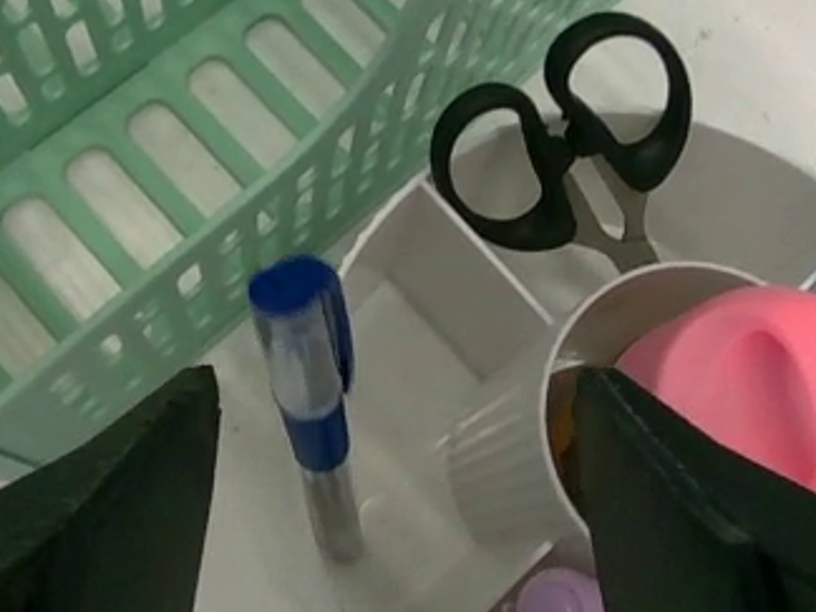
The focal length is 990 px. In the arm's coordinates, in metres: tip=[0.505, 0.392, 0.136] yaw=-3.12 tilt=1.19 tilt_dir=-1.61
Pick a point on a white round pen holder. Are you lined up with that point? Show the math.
White round pen holder: at (464, 323)
Spot straight below the gripper: (328, 492)
Error right in the picture: about 0.030 m
Error up in the picture: about 0.035 m
Picture right, in the arm's axes = (cos(yaw), sin(yaw)) = (cos(-3.12), sin(-3.12)) = (-1.000, -0.022)
Picture up, in the arm's axes = (-sin(yaw), cos(yaw)) = (0.022, -1.000)
Move = error right * picture right + error up * picture up = 0.030 * (-1.000, -0.022) + 0.035 * (0.022, -1.000) = (-0.029, -0.036) m
Target = tip + move = (0.505, 0.392) + (-0.029, -0.036) = (0.476, 0.356) m
Length of the move = sqrt((-0.029)^2 + (-0.036)^2) = 0.046 m
Lined up (within 0.02 m)? 0.046 >= 0.02, so no
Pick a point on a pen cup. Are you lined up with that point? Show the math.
Pen cup: at (504, 479)
Spot straight below the gripper: (328, 492)
Error right in the picture: about 0.030 m
Error up in the picture: about -0.006 m
Picture right, in the arm's axes = (cos(yaw), sin(yaw)) = (cos(-3.12), sin(-3.12)) = (-1.000, -0.022)
Picture up, in the arm's axes = (-sin(yaw), cos(yaw)) = (0.022, -1.000)
Move = error right * picture right + error up * picture up = 0.030 * (-1.000, -0.022) + (-0.006) * (0.022, -1.000) = (-0.030, 0.005) m
Target = tip + move = (0.505, 0.392) + (-0.030, 0.005) = (0.475, 0.397) m
Length of the move = sqrt((-0.030)^2 + 0.005^2) = 0.030 m
Lined up (within 0.02 m)? 0.030 >= 0.02, so no
